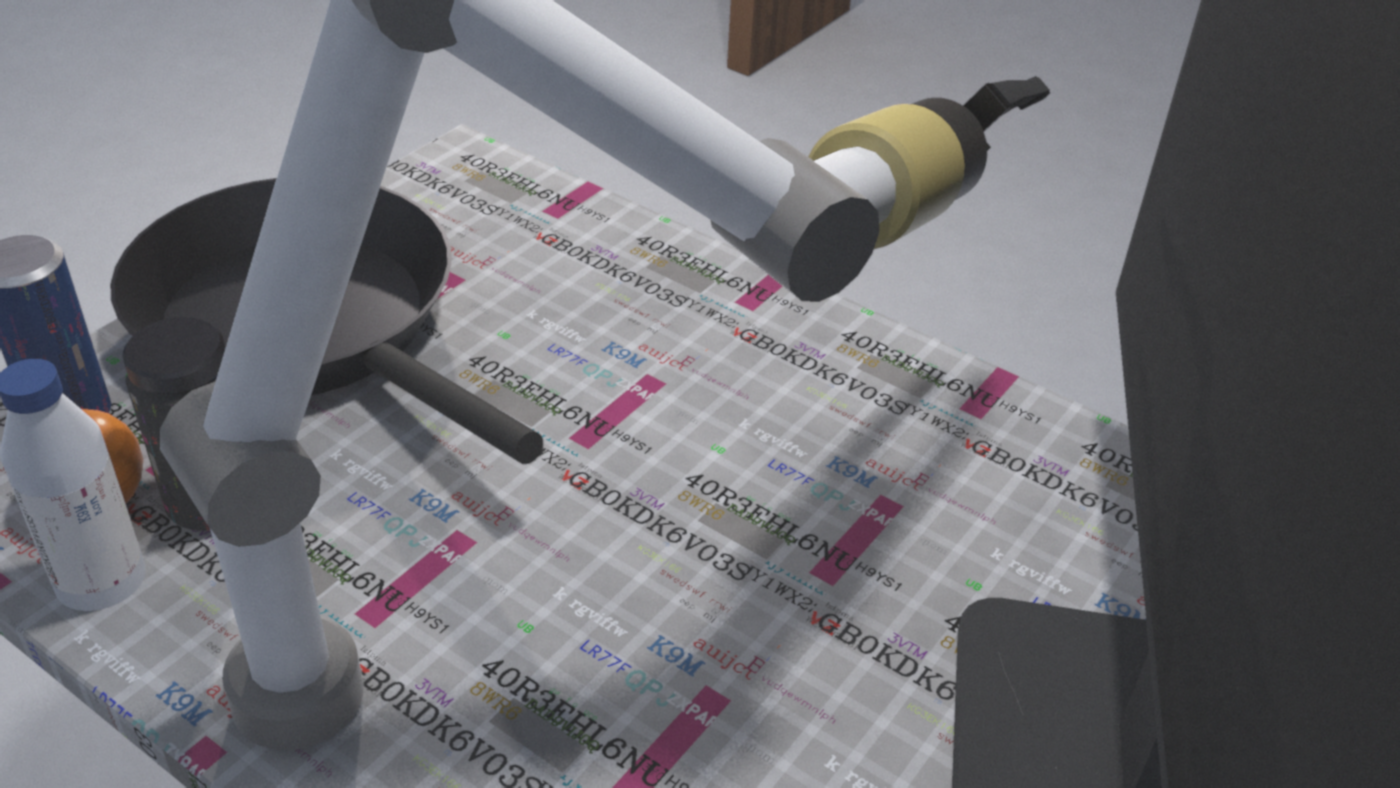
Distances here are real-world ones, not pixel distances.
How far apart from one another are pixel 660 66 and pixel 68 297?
76.47 inches

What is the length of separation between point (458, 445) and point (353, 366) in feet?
0.307

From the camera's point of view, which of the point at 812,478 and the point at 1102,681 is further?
the point at 812,478

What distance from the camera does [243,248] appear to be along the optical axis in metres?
1.093

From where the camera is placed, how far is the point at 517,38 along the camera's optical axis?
566 mm

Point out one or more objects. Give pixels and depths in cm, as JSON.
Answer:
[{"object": "can", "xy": [47, 318], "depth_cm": 86.7}]

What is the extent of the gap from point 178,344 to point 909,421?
1.584 feet

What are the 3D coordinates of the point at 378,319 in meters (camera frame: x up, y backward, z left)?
(0.055, -1.034, 0.239)

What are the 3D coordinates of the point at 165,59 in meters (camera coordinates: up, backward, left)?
(0.637, -2.650, 1.017)

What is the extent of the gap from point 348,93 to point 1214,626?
422mm

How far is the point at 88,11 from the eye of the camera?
2784 mm

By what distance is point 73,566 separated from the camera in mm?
798

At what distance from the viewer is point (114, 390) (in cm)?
97.0

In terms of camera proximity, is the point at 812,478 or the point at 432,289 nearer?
the point at 812,478

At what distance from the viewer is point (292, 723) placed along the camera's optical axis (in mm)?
738

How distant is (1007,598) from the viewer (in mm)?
847

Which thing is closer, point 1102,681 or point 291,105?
point 1102,681

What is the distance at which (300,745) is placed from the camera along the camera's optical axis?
75.1cm
